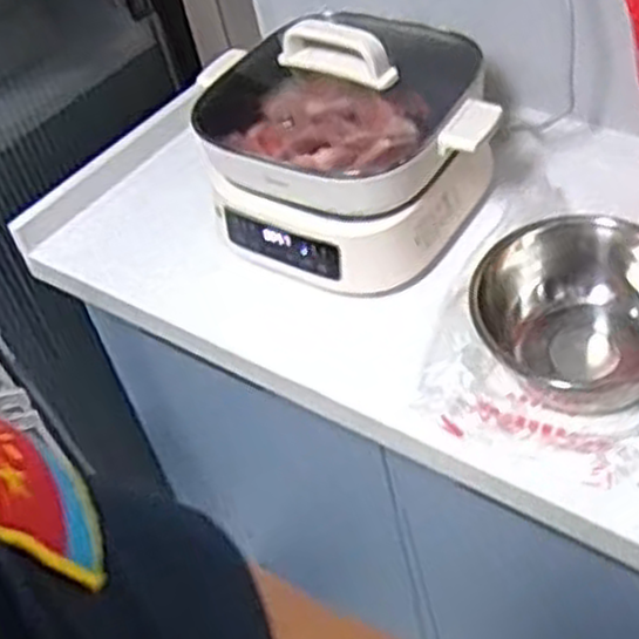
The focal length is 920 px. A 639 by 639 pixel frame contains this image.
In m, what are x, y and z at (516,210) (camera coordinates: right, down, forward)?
(0.212, -0.117, 0.973)

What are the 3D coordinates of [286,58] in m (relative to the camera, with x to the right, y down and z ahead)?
(-0.037, -0.284, 0.978)

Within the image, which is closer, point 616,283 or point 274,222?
point 616,283

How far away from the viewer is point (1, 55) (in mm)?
1357

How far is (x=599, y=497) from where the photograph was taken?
79.6 cm

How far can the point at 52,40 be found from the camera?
4.397 feet

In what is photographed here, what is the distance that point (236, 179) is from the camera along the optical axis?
93.5cm

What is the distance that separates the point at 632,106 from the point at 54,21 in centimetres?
82.8

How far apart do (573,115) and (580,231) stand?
0.820 ft

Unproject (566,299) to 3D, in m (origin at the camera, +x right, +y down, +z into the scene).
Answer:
(0.251, -0.020, 0.924)

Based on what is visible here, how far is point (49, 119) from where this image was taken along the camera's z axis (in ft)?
4.46

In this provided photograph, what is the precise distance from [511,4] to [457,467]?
633 millimetres

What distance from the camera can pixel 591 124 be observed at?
1065 millimetres

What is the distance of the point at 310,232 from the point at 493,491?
30.9cm

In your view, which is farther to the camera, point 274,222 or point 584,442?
point 274,222

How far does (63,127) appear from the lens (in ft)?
4.53

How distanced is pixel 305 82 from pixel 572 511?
525 mm

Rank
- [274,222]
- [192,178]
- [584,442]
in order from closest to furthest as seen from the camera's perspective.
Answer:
[584,442] → [274,222] → [192,178]

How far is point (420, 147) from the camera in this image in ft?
2.93

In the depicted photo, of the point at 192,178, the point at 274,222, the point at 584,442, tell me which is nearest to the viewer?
the point at 584,442

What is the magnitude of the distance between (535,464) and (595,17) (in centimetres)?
49.2

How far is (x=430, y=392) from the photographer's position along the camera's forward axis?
883mm
